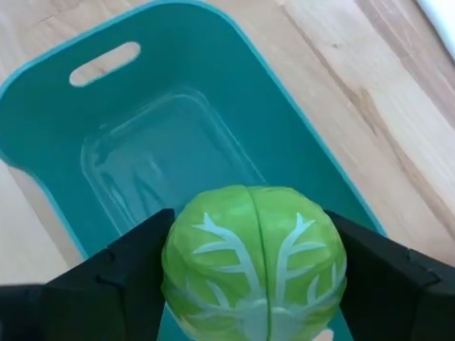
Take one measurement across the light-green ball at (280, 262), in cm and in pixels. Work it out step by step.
Real span ~ 4.8 cm
Endpoints: (161, 262), (346, 262)
Span in the image = 346 - 161 = 185 px
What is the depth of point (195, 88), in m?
0.176
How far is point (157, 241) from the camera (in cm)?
8.1
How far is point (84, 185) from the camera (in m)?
0.159
